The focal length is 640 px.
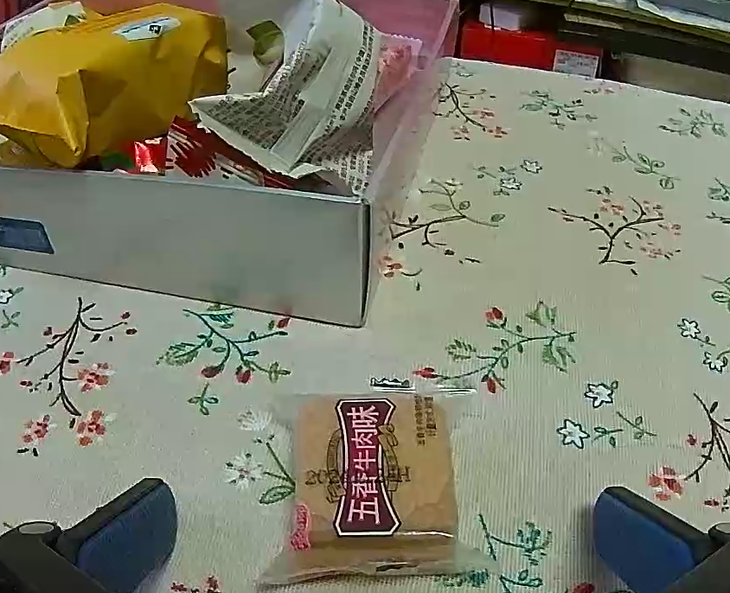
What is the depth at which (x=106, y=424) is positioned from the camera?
16.7 cm

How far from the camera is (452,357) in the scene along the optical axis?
0.19 m

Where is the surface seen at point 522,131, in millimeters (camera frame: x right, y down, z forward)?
(74, -78, 291)

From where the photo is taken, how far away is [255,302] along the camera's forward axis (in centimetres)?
19.7

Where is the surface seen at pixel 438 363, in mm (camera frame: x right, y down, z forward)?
(22, 20, 187)

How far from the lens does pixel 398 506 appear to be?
130mm

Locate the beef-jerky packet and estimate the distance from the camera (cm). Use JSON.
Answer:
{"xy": [378, 479], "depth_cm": 13.5}

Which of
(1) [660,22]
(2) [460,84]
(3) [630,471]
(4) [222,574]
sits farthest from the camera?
(1) [660,22]

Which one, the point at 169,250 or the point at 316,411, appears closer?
the point at 316,411

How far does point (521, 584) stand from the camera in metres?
0.14

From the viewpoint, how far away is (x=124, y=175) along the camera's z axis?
0.17 meters

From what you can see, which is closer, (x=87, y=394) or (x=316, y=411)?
(x=316, y=411)

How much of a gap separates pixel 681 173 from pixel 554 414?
6.49 inches

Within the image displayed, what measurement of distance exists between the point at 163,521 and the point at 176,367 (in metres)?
0.06

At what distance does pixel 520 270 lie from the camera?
0.22 m

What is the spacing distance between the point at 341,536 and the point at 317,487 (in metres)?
0.01

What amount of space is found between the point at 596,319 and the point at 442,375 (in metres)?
0.06

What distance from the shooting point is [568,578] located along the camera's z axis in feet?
0.45
